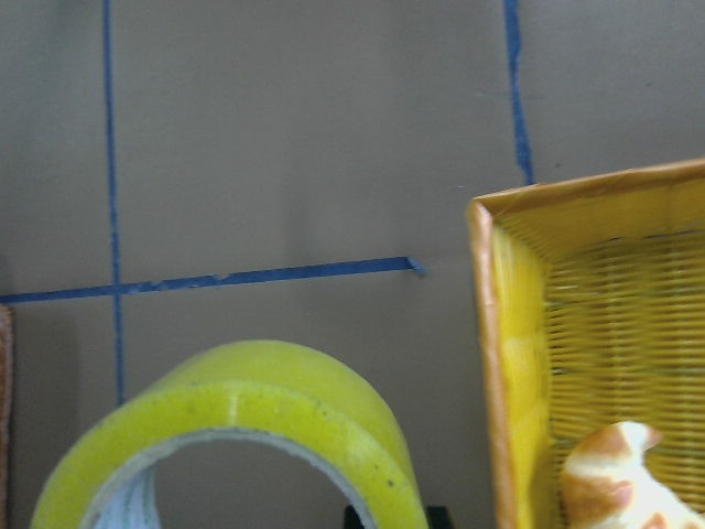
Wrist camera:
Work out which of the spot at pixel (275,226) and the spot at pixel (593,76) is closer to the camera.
spot at pixel (593,76)
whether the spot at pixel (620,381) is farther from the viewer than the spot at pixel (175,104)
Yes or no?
no
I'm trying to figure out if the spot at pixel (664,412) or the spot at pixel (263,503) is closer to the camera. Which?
spot at pixel (664,412)
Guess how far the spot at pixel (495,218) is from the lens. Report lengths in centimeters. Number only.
29.7
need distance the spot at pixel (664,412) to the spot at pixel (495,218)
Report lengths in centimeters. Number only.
15.7
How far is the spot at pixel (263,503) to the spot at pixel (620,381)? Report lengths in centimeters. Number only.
29.7
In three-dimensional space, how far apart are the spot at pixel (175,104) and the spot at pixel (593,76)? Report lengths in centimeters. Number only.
36.7
